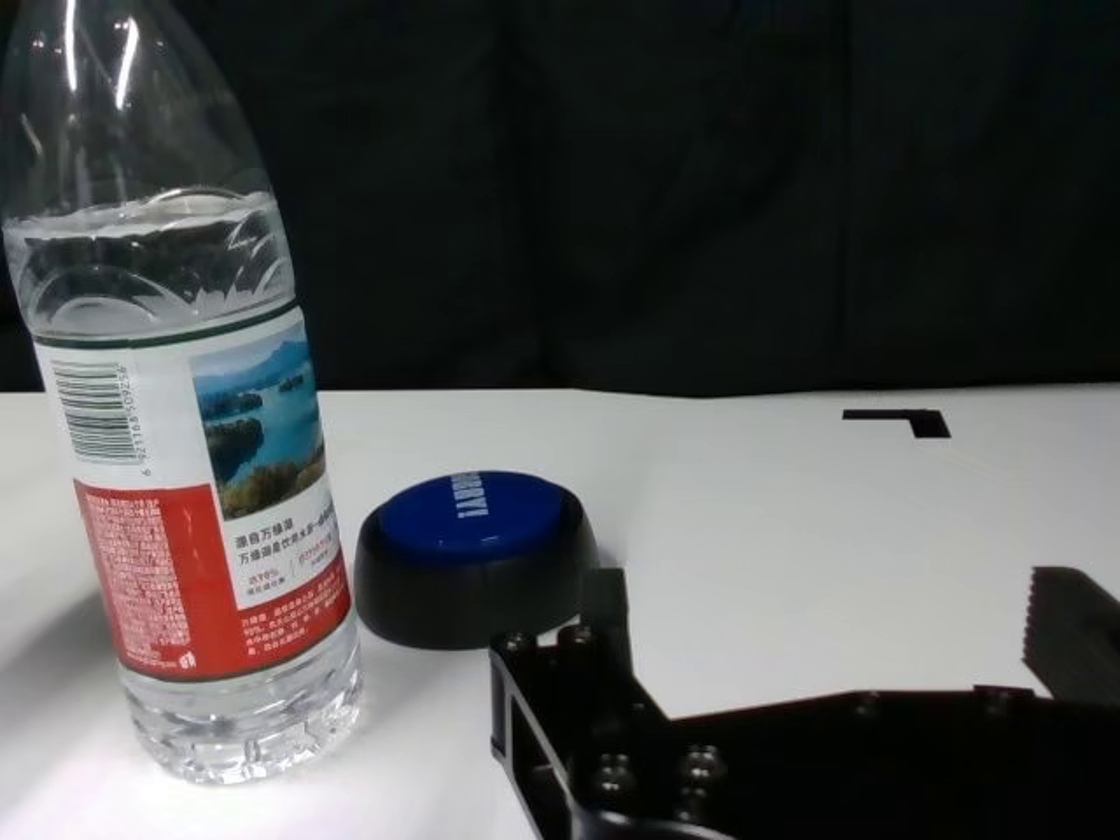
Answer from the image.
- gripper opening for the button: 82 mm
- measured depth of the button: 341 mm
